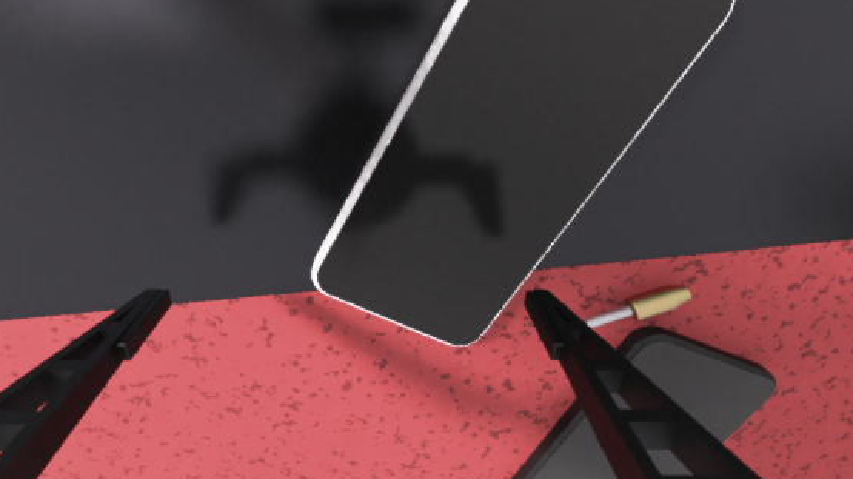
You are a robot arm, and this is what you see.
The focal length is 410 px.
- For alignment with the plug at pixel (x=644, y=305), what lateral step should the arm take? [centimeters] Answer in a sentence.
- I need to move sideways to line up with the plug at pixel (x=644, y=305), and the move is 10.9 cm right.
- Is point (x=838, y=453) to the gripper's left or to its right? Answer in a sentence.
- Relative to the gripper, point (x=838, y=453) is on the right.
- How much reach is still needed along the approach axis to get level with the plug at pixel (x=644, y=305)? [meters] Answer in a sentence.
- The forward distance from the fingertips along the approach axis to the plug at pixel (x=644, y=305) is 0.023 m.
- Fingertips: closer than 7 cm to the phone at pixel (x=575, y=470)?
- No
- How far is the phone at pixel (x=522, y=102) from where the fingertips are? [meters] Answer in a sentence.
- The phone at pixel (x=522, y=102) lies roughly 0.078 m from the fingertips.
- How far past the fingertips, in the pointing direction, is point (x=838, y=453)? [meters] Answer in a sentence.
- Point (x=838, y=453) lies ahead of the gripper tips, along the gripper axis, by 0.034 m.
